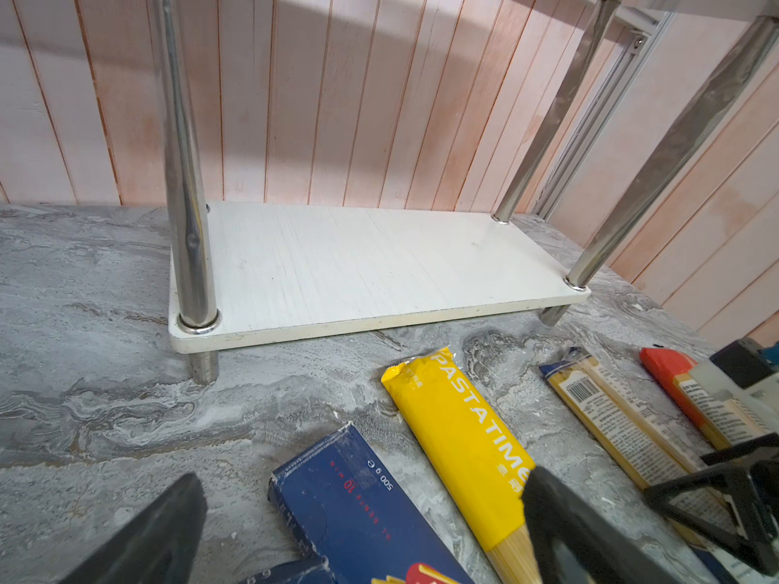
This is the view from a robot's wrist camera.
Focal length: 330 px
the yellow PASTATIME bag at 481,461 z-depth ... 26.5 cm.
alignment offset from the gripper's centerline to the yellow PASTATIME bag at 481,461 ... Right by 9.8 cm, then down by 13.9 cm.
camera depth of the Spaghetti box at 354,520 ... 20.3 cm.
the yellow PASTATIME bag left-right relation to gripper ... Right.
